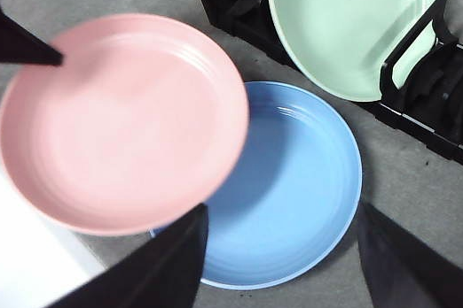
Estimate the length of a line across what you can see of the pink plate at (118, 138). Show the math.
Actual span ≈ 19.5 cm
Edge pixels: (19, 191), (226, 56)
Span in the image = √((226 − 19)² + (191 − 56)²) = 247 px
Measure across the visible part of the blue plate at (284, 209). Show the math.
Actual span ≈ 18.3 cm
Edge pixels: (254, 288), (317, 97)
Span in the image = √((317 − 254)² + (288 − 97)²) = 201 px
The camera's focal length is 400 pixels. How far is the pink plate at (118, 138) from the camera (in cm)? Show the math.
Depth = focal length × actual span / span in the image = 400 × 19.5 / 247 = 31.6 cm
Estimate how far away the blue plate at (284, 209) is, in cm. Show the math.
Depth = focal length × actual span / span in the image = 400 × 18.3 / 201 = 36.4 cm
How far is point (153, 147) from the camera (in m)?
0.340
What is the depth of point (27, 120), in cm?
33.4
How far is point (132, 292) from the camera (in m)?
0.076
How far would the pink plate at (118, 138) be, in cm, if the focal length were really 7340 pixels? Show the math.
Depth = focal length × actual span / span in the image = 7340 × 19.5 / 247 = 579.5 cm
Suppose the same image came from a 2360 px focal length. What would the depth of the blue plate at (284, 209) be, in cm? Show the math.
Depth = focal length × actual span / span in the image = 2360 × 18.3 / 201 = 214.9 cm
